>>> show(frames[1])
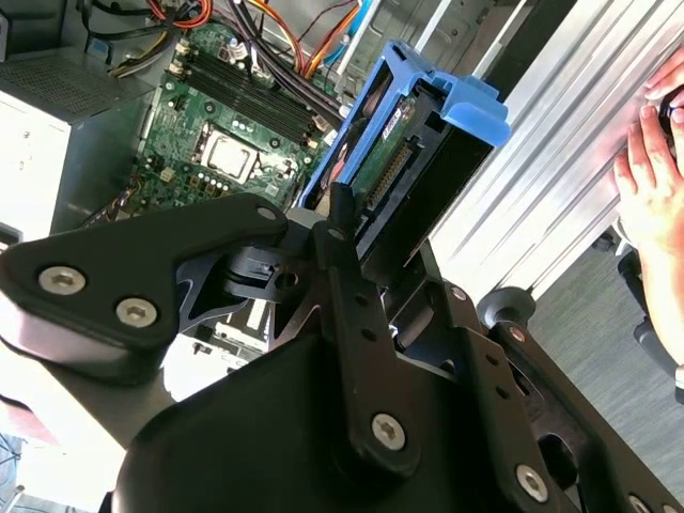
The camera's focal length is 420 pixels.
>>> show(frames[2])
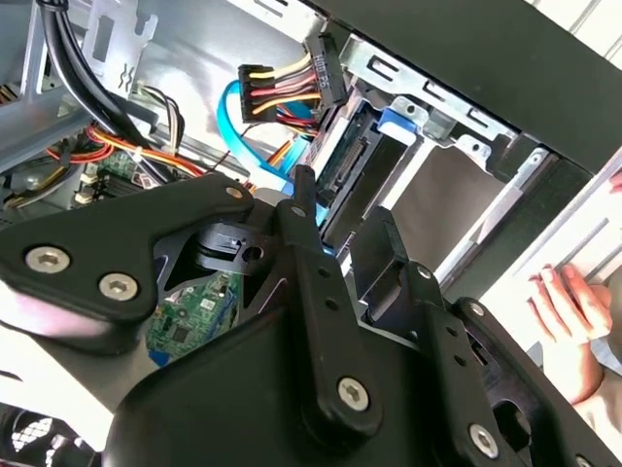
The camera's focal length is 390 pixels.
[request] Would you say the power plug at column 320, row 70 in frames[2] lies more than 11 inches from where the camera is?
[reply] no
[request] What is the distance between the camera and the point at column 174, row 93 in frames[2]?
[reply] I'd estimate 12 inches.
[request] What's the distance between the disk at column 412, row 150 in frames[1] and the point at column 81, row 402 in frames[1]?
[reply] It's about 4 inches.
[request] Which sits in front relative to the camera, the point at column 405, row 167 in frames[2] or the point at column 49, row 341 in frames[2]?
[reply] The point at column 49, row 341 in frames[2] is closer.
